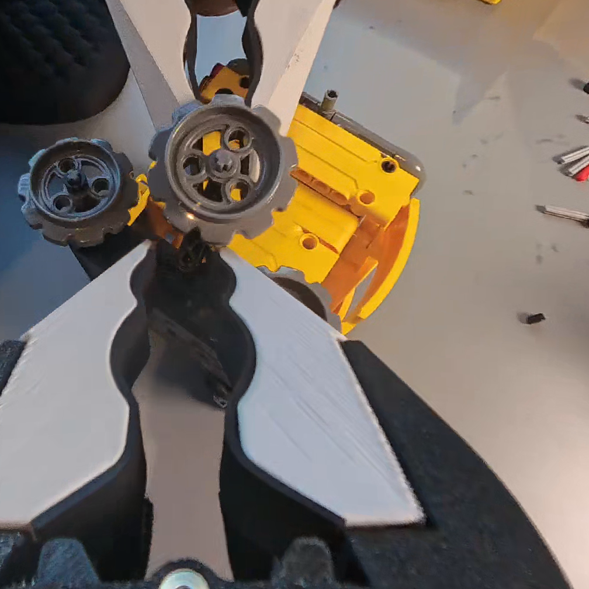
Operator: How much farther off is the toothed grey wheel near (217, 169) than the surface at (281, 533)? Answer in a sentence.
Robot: From the camera, the toothed grey wheel near (217, 169) is more distant than the surface at (281, 533) by 0.050 m.
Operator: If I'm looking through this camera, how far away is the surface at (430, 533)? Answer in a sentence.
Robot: The camera is separated from the surface at (430, 533) by 0.068 m.
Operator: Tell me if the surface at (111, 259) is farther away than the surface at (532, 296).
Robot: No
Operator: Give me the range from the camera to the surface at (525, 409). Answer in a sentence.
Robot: Measured from the camera, the surface at (525, 409) is 0.278 m away.
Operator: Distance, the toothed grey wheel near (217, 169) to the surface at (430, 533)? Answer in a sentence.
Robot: From the toothed grey wheel near (217, 169) to the surface at (430, 533) it is 0.092 m.
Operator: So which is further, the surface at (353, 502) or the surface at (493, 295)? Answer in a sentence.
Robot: Depth comparison of the surface at (353, 502) and the surface at (493, 295): the farther is the surface at (493, 295).
